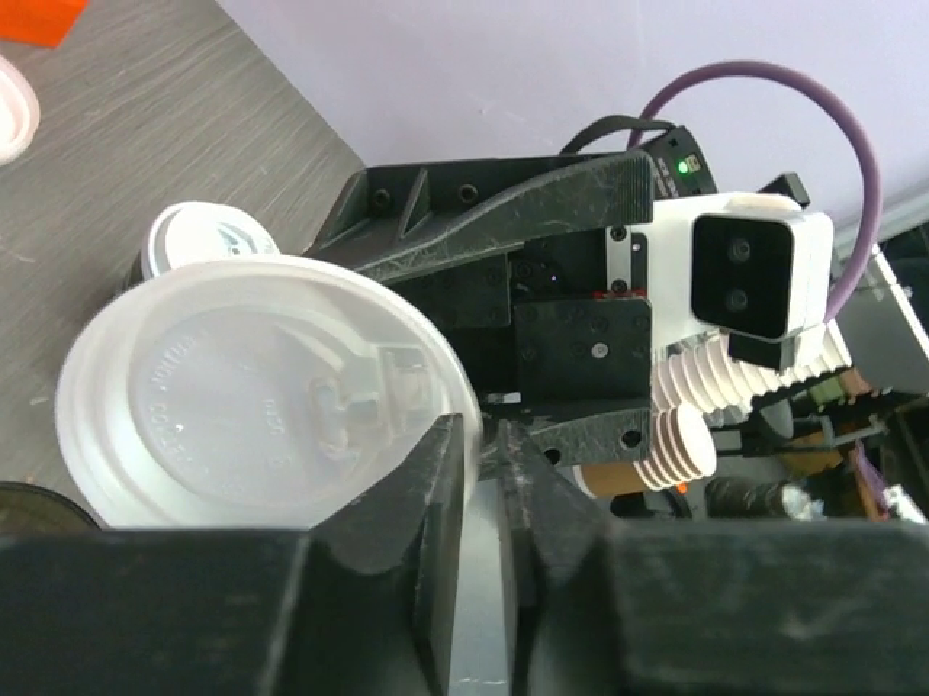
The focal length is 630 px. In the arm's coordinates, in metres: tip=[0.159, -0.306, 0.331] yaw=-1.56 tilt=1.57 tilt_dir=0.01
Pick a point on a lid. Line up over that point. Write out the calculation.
Lid: at (263, 377)
Going straight down, the gripper lands at: (20, 656)
Gap right in the picture ≈ -0.039 m (measured in the arm's xy plane; from this camera angle, the point appears right of the landing spot)
Gap up in the picture ≈ 0.010 m
Picture right, in the arm's axes = (cos(yaw), sin(yaw)) = (cos(-1.56), sin(-1.56)) = (0.011, -1.000)
Picture up, in the arm's axes = (-sin(yaw), cos(yaw)) = (1.000, 0.011)
Move = gap right × picture right + gap up × picture up = -0.039 × (0.011, -1.000) + 0.010 × (1.000, 0.011) = (0.010, 0.039) m
Target = tip + move = (0.159, -0.306) + (0.010, 0.039) = (0.169, -0.267) m
Distance to move = √(0.010² + 0.039²) = 0.040 m
Lined up to begin with (within 0.02 m)? 0.040 ≥ 0.02, so no
